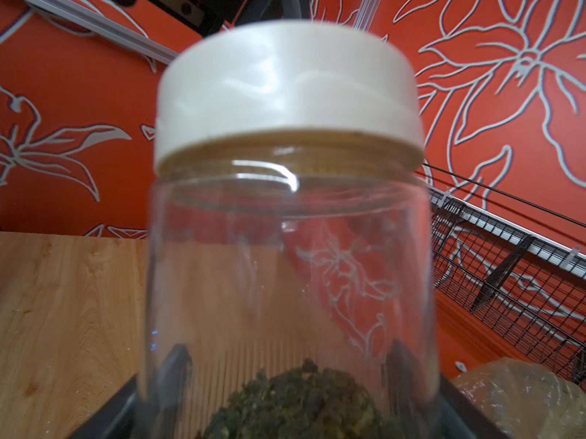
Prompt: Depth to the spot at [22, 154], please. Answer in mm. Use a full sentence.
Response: Along the camera's viewing axis, the spot at [22, 154] is 485 mm out.

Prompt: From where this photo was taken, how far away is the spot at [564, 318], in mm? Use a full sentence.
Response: The camera is separated from the spot at [564, 318] by 395 mm.

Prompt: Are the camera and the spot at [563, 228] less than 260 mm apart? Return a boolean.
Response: False

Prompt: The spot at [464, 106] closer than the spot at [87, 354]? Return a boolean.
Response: False

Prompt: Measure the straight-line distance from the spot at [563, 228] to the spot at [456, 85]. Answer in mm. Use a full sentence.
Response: The straight-line distance between the spot at [563, 228] and the spot at [456, 85] is 324 mm.

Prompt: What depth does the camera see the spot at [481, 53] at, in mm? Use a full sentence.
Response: Measured from the camera, the spot at [481, 53] is 504 mm away.

